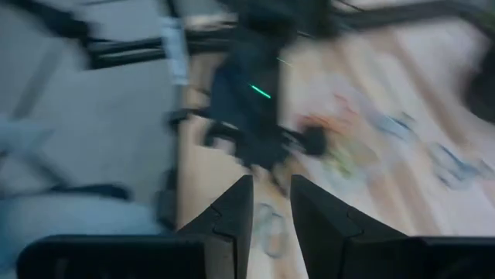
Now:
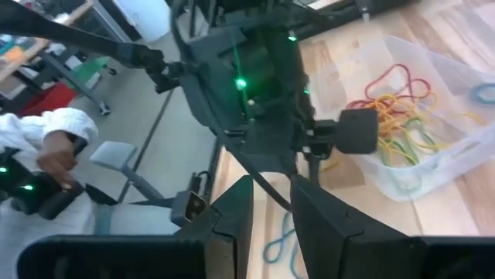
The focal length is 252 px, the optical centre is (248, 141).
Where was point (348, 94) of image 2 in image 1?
[293, 107]
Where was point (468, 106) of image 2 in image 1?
[370, 129]
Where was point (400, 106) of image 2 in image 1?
[331, 123]
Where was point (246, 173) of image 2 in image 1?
[211, 170]
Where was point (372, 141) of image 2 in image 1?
moved
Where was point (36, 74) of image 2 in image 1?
out of view
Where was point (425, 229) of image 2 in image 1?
hidden
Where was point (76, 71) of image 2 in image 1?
out of view
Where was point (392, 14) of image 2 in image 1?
[321, 41]
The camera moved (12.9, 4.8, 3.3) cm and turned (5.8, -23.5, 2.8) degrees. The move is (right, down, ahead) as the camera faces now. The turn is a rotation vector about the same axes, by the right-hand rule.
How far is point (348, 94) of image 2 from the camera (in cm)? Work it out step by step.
Match in image 1: (293, 107)
Lens distortion: small
With the camera's turn undone = (293, 107) rotated by (-5.8, 23.5, -2.8) degrees = (413, 124)
Parallax in x = 413 − 348 = 65 px
Pixels from centre = 413 − 248 = 165 px
Depth = (focal length × move right − pixels from centre × move ahead) ÷ parallax = (252 × 12.9 − 165 × 3.3) ÷ 65 = (3250.8 − 544.5) ÷ 65 = 2706.3 ÷ 65 = 41.6 cm
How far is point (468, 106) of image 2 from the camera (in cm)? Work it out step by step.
Match in image 1: (370, 129)
Lens distortion: small
With the camera's turn undone = (370, 129) rotated by (-5.8, 23.5, -2.8) degrees = (541, 144)
Parallax in x = 541 − 468 = 73 px
Pixels from centre = 541 − 248 = 293 px
Depth = (focal length × move right − pixels from centre × move ahead) ÷ parallax = (252 × 12.9 − 293 × 3.3) ÷ 73 = (3250.8 − 966.9) ÷ 73 = 2283.9 ÷ 73 = 31.3 cm
